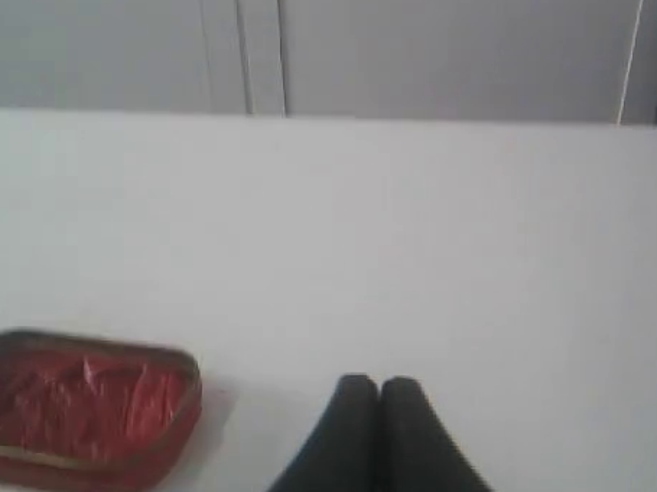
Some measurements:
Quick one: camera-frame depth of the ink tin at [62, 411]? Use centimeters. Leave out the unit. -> 38.1
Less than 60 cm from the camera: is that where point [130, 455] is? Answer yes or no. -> yes
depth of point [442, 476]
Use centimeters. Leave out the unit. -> 7.9
